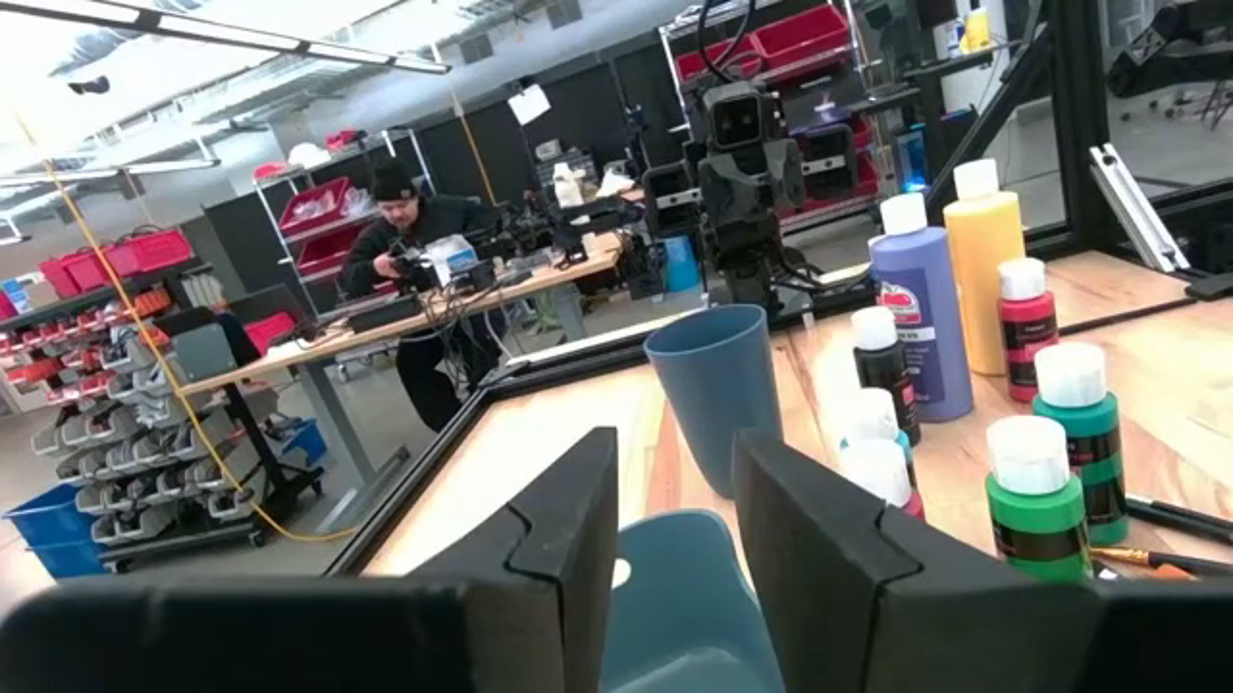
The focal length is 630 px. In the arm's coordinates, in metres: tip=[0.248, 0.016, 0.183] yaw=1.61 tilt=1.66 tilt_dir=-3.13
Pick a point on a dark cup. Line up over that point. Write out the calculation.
Dark cup: pixel (708, 353)
Spot straight below the gripper: below the picture
Error right in the picture ≈ 0.027 m
Error up in the picture ≈ 0.285 m
Picture right, in the arm's axes = (cos(yaw), sin(yaw)) = (cos(1.61), sin(1.61)) = (-0.039, 0.999)
Picture up, in the arm's axes = (-sin(yaw), cos(yaw)) = (-0.999, -0.039)
Move = error right * picture right + error up * picture up = 0.027 * (-0.039, 0.999) + 0.285 * (-0.999, -0.039) = (-0.286, 0.016) m
Target = tip + move = (0.248, 0.016) + (-0.286, 0.016) = (-0.038, 0.032) m
Length of the move = sqrt((-0.286)^2 + 0.016^2) = 0.286 m
Lined up before the move (within 0.02 m)? 0.286 >= 0.02, so no
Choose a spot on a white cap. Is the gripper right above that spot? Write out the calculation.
White cap: pixel (1025, 439)
Spot straight below the gripper: below the picture
Error right in the picture ≈ 0.134 m
Error up in the picture ≈ 0.135 m
Picture right, in the arm's axes = (cos(yaw), sin(yaw)) = (cos(1.61), sin(1.61)) = (-0.039, 0.999)
Picture up, in the arm's axes = (-sin(yaw), cos(yaw)) = (-0.999, -0.039)
Move = error right * picture right + error up * picture up = 0.134 * (-0.039, 0.999) + 0.135 * (-0.999, -0.039) = (-0.140, 0.129) m
Target = tip + move = (0.248, 0.016) + (-0.140, 0.129) = (0.108, 0.145) m
Length of the move = sqrt((-0.140)^2 + 0.129^2) = 0.190 m
Lined up (within 0.02 m)? 0.190 >= 0.02, so no
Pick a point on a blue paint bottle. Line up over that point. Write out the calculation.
Blue paint bottle: pixel (914, 272)
Spot straight below the gripper: below the picture
Error right in the picture ≈ 0.178 m
Error up in the picture ≈ 0.321 m
Picture right, in the arm's axes = (cos(yaw), sin(yaw)) = (cos(1.61), sin(1.61)) = (-0.039, 0.999)
Picture up, in the arm's axes = (-sin(yaw), cos(yaw)) = (-0.999, -0.039)
Move = error right * picture right + error up * picture up = 0.178 * (-0.039, 0.999) + 0.321 * (-0.999, -0.039) = (-0.328, 0.165) m
Target = tip + move = (0.248, 0.016) + (-0.328, 0.165) = (-0.080, 0.181) m
Length of the move = sqrt((-0.328)^2 + 0.165^2) = 0.367 m
Lined up before the move (within 0.02 m)? 0.367 >= 0.02, so no
